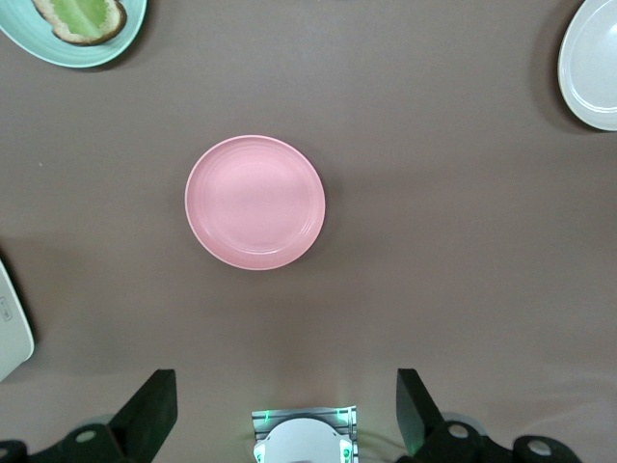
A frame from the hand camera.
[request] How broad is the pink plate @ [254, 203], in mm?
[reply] 200
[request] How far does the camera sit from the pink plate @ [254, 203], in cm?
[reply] 55.0
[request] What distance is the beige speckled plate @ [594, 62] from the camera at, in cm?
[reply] 48.7
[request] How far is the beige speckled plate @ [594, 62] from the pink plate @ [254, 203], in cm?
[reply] 49.4
